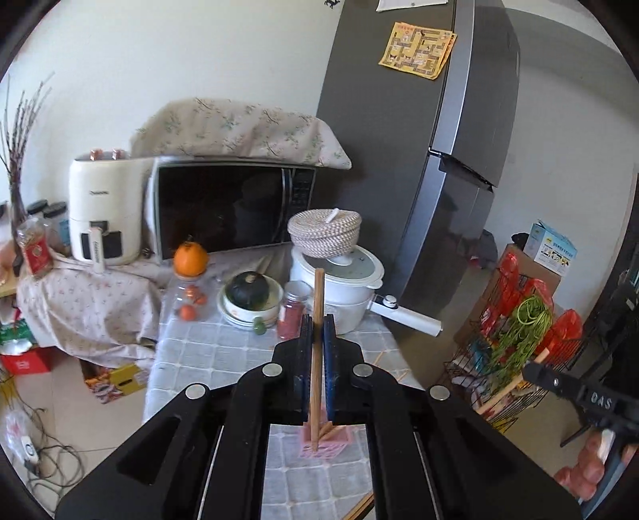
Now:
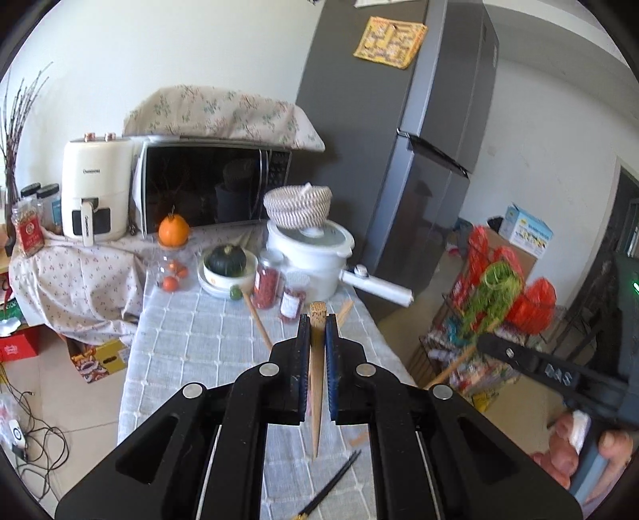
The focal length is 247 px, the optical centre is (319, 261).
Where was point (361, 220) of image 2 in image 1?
[389, 243]
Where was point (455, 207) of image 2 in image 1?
[481, 220]
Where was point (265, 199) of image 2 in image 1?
[290, 225]
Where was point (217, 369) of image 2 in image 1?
hidden
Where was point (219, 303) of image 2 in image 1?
[241, 334]
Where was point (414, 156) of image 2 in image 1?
[446, 177]
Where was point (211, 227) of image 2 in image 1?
[231, 251]
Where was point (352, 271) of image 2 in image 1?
[381, 301]
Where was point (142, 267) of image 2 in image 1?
[157, 292]
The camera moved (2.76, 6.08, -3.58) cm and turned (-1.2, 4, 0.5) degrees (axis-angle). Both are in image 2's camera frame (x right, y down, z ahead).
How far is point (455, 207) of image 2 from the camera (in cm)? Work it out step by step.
Match in image 1: (481, 220)
Lens distortion: too large to triangulate
Depth by eye ≈ 115.9 cm
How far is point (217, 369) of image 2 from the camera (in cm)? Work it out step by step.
Match in image 1: hidden, so can't triangulate
Depth by eye ≈ 41.9 cm
